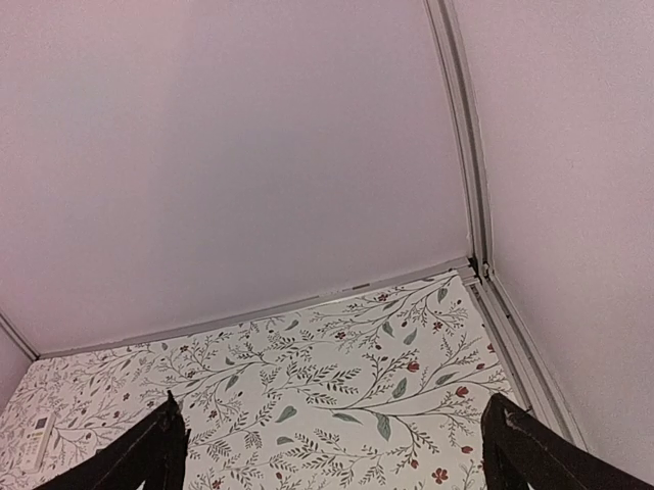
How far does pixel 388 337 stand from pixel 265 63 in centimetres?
40.9

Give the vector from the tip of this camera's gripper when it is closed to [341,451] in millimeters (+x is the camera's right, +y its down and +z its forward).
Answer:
(14, 183, 254)

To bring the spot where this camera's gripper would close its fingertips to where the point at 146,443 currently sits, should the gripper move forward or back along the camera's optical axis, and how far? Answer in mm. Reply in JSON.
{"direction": "back", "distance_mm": 23}

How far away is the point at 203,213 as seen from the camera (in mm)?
529

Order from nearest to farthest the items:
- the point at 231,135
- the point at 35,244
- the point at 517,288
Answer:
1. the point at 517,288
2. the point at 231,135
3. the point at 35,244

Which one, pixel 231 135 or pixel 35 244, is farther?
pixel 35 244

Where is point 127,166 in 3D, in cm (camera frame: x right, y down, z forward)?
(-32.0, -12.1, 48.3)

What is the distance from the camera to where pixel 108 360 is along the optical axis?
61.8 cm

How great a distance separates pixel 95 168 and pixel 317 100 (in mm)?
379

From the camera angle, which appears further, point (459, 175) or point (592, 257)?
point (459, 175)

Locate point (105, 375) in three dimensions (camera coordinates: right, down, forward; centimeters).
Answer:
(-45.5, 26.9, 57.8)

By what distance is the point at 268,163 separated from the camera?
49.0 cm

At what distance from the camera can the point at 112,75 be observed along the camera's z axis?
1.334 ft

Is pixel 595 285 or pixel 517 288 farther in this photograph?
pixel 517 288

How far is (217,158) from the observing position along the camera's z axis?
0.483 meters

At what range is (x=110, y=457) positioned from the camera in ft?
0.194

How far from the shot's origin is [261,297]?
61.7cm

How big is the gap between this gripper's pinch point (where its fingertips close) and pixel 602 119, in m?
0.236

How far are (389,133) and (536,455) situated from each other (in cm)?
45.7

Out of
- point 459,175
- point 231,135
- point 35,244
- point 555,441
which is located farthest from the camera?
point 35,244

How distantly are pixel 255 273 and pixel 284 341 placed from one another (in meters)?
0.131

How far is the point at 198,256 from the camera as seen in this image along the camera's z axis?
0.571 m

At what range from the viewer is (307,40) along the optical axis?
40.1 cm

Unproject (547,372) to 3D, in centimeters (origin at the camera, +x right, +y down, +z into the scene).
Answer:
(24.6, 14.5, 32.2)

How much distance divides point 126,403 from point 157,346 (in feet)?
0.455

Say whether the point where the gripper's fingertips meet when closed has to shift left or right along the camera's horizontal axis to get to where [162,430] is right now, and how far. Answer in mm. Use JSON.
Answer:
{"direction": "left", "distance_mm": 47}

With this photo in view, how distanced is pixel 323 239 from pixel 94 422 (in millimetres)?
536
